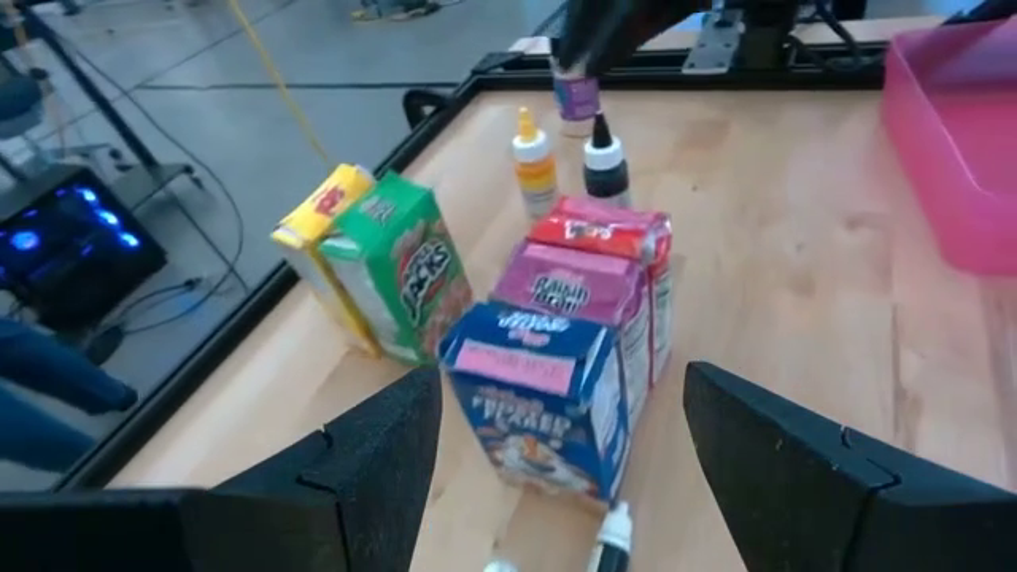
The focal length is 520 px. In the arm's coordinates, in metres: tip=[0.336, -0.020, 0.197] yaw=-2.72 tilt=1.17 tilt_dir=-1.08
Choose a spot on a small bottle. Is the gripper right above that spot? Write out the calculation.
Small bottle: at (606, 167)
Going straight down, the gripper lands: below the picture
Error right in the picture ≈ 0.040 m
Error up in the picture ≈ 0.270 m
Picture right, in the arm's axes = (cos(yaw), sin(yaw)) = (cos(-2.72), sin(-2.72)) = (-0.912, -0.409)
Picture up, in the arm's axes = (-sin(yaw), cos(yaw)) = (0.409, -0.912)
Move = error right × picture right + error up × picture up = 0.040 × (-0.912, -0.409) + 0.270 × (0.409, -0.912) = (0.074, -0.263) m
New position = tip + move = (0.336, -0.020) + (0.074, -0.263) = (0.410, -0.283) m
Distance to move = √(0.074² + (-0.263)²) = 0.273 m
Lined up (within 0.02 m)? 0.273 ≥ 0.02, so no
